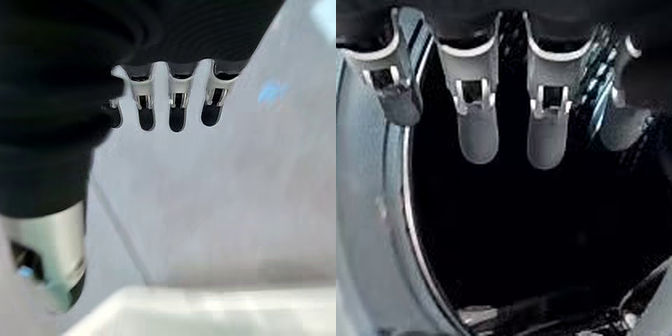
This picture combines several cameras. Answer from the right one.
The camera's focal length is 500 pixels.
Q1. How distant is the point at [537, 126] from the point at [631, 58] in inches?
A1. 3.7 inches

Q2. How distant is the point at [407, 84] from the point at [646, 16] in inches?
A2. 4.0 inches

Q3. How distant is the point at [650, 2] from the point at [381, 286] in inches?
A3. 13.0 inches

